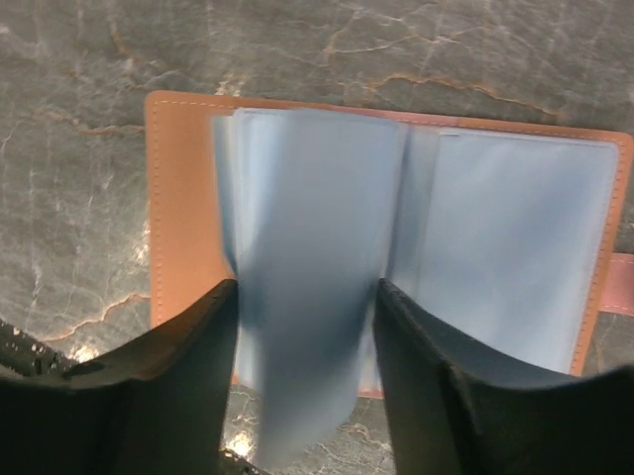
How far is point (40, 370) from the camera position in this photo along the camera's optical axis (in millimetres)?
172

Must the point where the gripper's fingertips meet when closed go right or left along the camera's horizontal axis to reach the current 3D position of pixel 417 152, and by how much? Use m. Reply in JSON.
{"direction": "right", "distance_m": 0.037}

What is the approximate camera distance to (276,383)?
14.0cm

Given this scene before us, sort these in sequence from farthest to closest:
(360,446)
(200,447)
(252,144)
1. (360,446)
2. (252,144)
3. (200,447)

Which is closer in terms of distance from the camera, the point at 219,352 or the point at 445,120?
the point at 219,352

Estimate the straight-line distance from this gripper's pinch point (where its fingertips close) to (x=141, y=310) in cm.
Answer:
6.4

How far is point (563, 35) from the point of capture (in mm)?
137

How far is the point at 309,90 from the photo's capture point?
0.466ft

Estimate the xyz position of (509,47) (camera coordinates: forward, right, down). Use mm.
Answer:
(138, 62, -61)

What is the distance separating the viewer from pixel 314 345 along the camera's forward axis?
138mm

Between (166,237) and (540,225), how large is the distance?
0.13 meters

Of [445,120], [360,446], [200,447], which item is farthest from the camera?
[360,446]

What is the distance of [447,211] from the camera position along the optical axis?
14.3 centimetres

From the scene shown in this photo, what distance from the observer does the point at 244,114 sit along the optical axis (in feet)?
0.41

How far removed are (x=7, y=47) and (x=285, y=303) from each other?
0.13 m

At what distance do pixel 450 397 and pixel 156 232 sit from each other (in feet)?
0.39

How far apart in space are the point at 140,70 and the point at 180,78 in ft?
0.05

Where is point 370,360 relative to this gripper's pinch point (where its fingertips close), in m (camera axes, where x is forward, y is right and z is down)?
(0.005, 0.023, 0.027)

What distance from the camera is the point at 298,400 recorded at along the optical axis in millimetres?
143

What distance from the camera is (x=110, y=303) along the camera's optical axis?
6.26 inches

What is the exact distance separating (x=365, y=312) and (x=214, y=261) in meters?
0.06

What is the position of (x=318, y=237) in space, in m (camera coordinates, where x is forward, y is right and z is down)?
(0.129, 0.000, 0.000)

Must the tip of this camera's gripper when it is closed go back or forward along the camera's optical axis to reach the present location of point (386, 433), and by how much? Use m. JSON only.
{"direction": "forward", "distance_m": 0.020}

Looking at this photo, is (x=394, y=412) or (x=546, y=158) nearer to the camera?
(x=394, y=412)

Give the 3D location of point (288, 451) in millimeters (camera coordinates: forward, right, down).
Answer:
(157, -10, 79)
